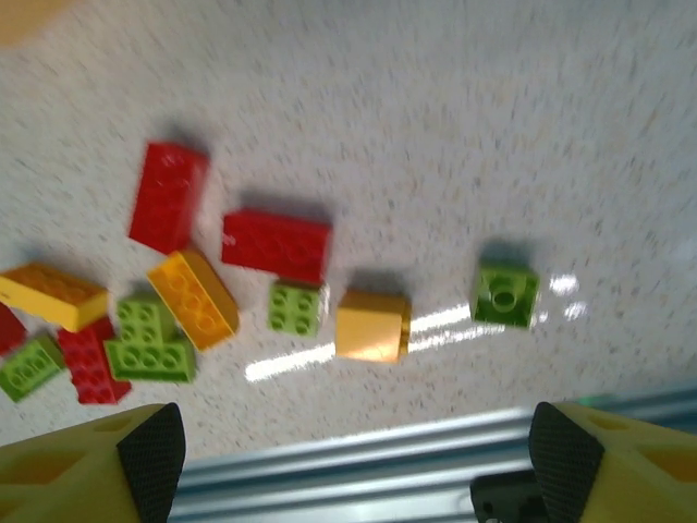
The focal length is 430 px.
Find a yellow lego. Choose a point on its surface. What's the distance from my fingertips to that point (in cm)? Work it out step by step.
Where the fingertips would meet: pixel (356, 424), depth ~ 9.3 cm
Yellow lego: pixel (187, 283), depth ~ 27.3 cm
Forward = object depth - fingertip depth = 27.3 - 9.3 = 18.0 cm
Right of the fingertips ~ -10.6 cm
Down from the fingertips ~ -2.3 cm
Distance = sqrt(forward**2 + right**2 + down**2) = sqrt(18.0**2 + (-10.6)**2 + (-2.3)**2) = 21.0 cm
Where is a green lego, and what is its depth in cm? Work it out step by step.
Location: (37, 362)
Edges: (17, 351), (42, 384)
Apparent size = sqrt((42 - 17)**2 + (384 - 351)**2) = 41 px
Actual size ~ 3.2 cm
Depth = focal length * actual size / apparent size = 430 * 3.2 / 41 = 33.6 cm
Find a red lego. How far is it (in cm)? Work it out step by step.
Location: (175, 171)
Edges: (158, 249), (180, 146)
Apparent size = sqrt((180 - 158)**2 + (249 - 146)**2) = 105 px
Actual size ~ 6.5 cm
Depth = focal length * actual size / apparent size = 430 * 6.5 / 105 = 26.6 cm
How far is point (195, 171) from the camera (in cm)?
25.2
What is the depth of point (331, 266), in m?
0.273
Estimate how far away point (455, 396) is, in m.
0.285
